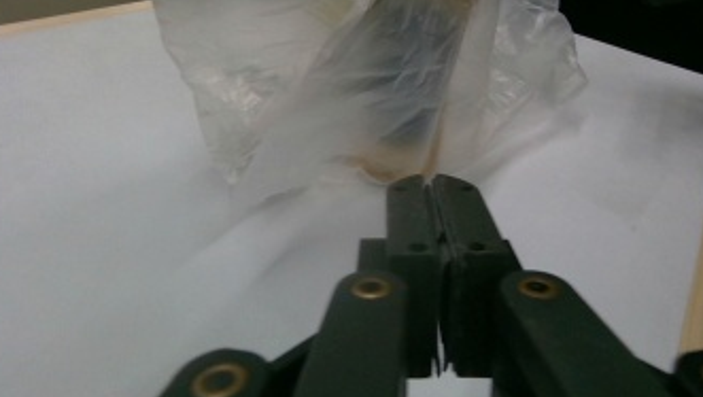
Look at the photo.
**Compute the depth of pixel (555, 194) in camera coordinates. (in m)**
0.288

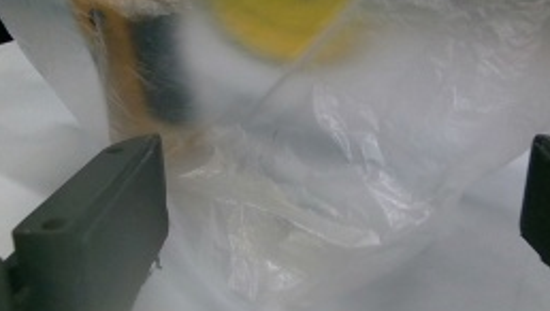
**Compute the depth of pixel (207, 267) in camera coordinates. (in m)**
0.238

